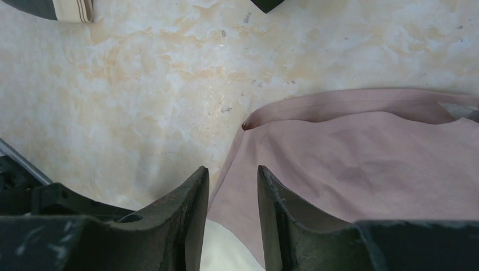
Relative to the gripper, is the cloth near (x=368, y=149) on the left? -> no
Along the approach axis only, how far from the fingertips to the cloth near (x=368, y=149)? Roughly is fine. Answer in a sentence. -> Only counting the approach direction, the cloth near (x=368, y=149) is forward of the fingertip plane by 0.03 m.
